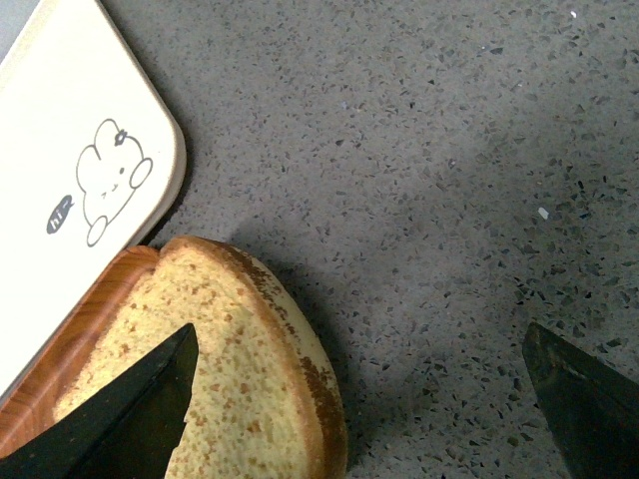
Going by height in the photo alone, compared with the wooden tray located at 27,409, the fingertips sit higher.
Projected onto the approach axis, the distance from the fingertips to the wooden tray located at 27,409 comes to 73 mm.
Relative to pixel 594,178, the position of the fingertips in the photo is lower.
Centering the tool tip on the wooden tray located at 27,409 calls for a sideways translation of 178 mm left.
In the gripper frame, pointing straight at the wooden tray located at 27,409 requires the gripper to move down.
